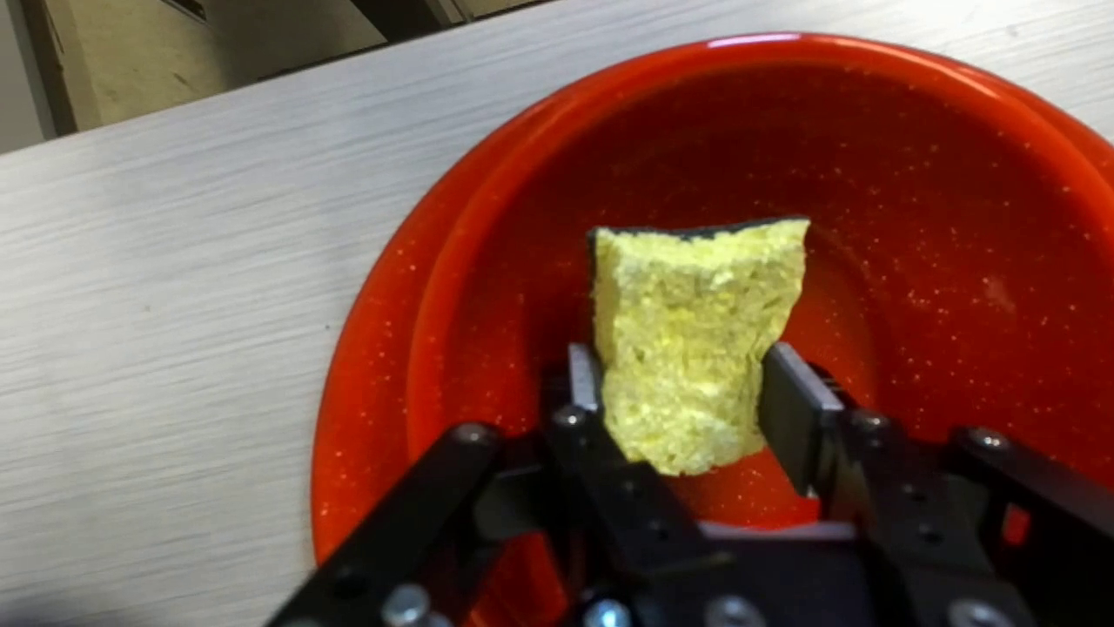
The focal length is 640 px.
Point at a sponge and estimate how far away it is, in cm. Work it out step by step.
Pixel: (701, 306)
Opposite edges: (698, 234), (710, 471)
Apparent size = sqrt((710 - 698)^2 + (471 - 234)^2) = 237 px
Real size ≈ 6.0 cm
Distance = focal length * real size / apparent size = 640 * 6.0 / 237 = 16.2 cm
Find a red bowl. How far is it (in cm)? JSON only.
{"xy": [949, 165], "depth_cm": 16.0}
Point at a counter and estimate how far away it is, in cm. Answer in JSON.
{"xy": [175, 306], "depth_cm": 20.5}
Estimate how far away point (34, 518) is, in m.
0.216
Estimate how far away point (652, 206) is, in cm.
18.5
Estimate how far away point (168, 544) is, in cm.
21.2
